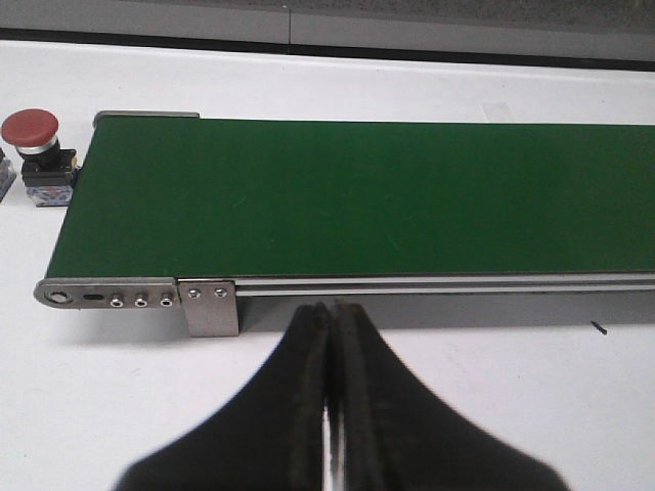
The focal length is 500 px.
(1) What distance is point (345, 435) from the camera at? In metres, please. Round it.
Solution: 0.08 m
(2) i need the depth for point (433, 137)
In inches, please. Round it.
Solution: 16 in
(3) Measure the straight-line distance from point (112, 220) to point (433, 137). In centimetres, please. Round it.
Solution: 25 cm
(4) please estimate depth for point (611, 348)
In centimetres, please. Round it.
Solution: 37 cm
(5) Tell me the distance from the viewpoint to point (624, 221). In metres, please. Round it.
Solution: 0.36 m
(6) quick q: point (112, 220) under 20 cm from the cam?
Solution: Nope
